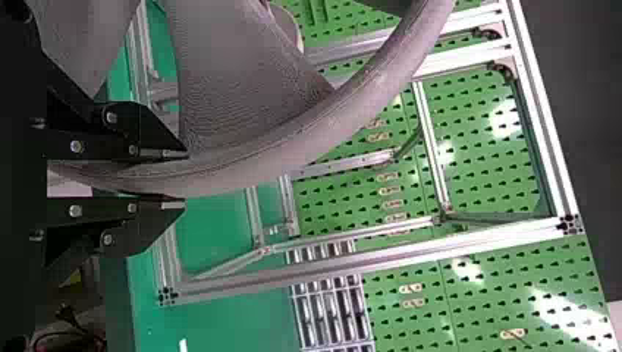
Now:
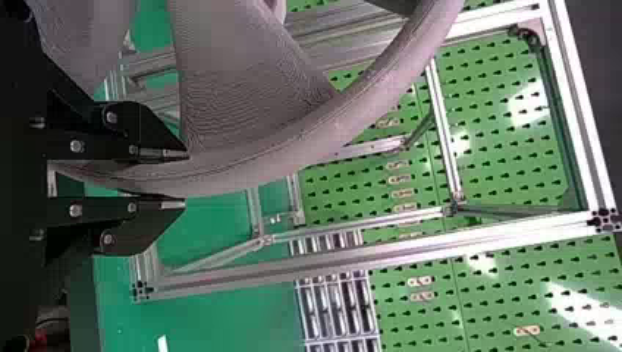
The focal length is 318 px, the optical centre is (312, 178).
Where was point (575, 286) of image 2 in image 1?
[555, 290]
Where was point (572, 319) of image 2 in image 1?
[554, 320]
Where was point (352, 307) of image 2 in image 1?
[347, 315]
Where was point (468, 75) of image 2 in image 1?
[451, 93]
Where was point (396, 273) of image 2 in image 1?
[388, 281]
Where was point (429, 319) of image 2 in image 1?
[420, 324]
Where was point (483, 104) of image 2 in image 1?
[466, 119]
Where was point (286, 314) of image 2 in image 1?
[285, 323]
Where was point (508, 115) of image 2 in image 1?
[489, 129]
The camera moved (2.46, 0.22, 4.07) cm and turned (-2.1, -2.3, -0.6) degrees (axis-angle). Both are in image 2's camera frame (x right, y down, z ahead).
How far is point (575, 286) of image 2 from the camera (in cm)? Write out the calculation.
Same point in image 1: (555, 290)
Lens distortion: small
With the camera's turn undone = (555, 290) rotated by (2.1, 2.3, 0.6) degrees = (571, 283)
Parallax in x = 571 - 575 = -4 px, too small to triangulate
Depth by eye: about 100.1 cm
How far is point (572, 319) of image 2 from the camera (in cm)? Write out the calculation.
Same point in image 1: (554, 320)
Lens distortion: small
With the camera's turn undone = (554, 320) rotated by (2.1, 2.3, 0.6) degrees = (569, 313)
Parallax in y = 313 - 319 = -6 px, too small to triangulate
Depth by eye: about 99.7 cm
